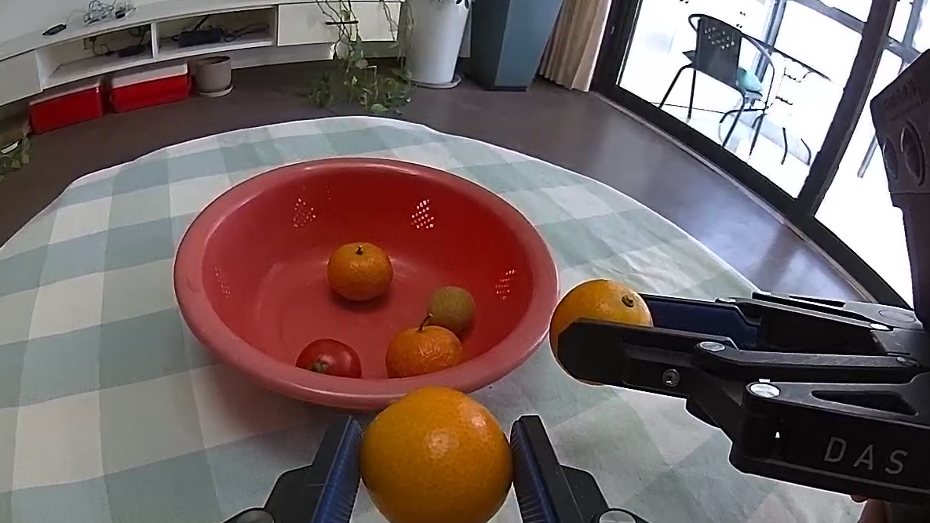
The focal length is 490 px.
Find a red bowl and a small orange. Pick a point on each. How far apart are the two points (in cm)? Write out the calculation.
Red bowl: at (255, 295), depth ≈ 26.8 cm
Small orange: at (434, 457), depth ≈ 10.3 cm
Offset across the image ≈ 11.1 cm
Depth offset = 26.8 - 10.3 = 16.5 cm
Distance = sqrt(offset across the image^2 + depth offset^2) = sqrt(11.1^2 + 16.5^2) = 19.9 cm
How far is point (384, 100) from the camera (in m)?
1.802
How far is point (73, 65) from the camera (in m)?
1.413
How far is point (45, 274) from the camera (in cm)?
26.0
